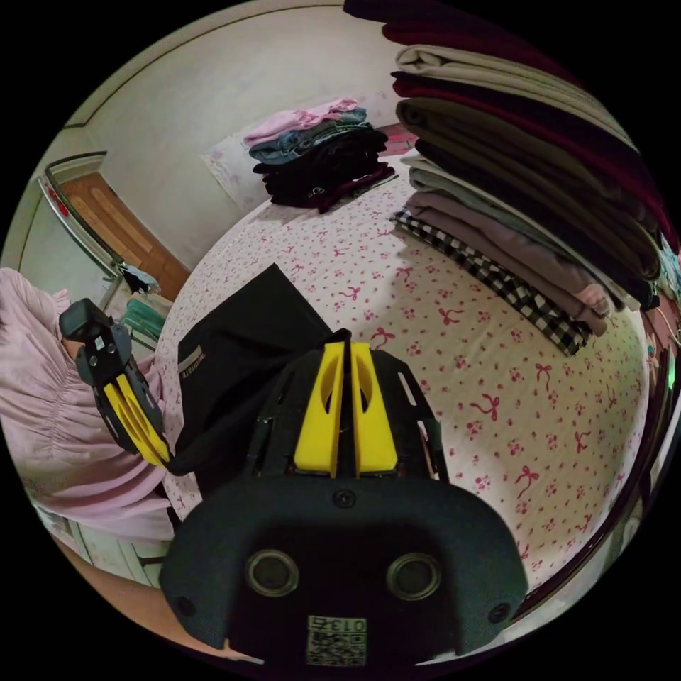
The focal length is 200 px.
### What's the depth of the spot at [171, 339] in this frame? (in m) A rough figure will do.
It's roughly 0.51 m from the lens.

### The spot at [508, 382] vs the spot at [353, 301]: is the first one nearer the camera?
yep

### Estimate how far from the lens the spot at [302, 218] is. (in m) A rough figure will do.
Depth: 0.55 m.

